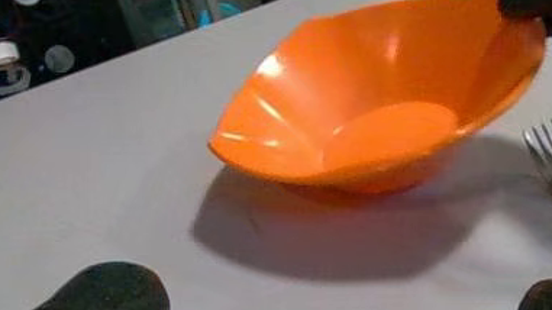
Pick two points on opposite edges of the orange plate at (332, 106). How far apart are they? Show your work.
Actual span ≈ 18.4 cm
Endpoints: (218, 127), (537, 69)
Span in the image = √((537 − 218)² + (127 − 69)²) = 324 px
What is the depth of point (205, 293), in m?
0.307
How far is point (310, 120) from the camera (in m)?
0.397
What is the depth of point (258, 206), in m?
0.362
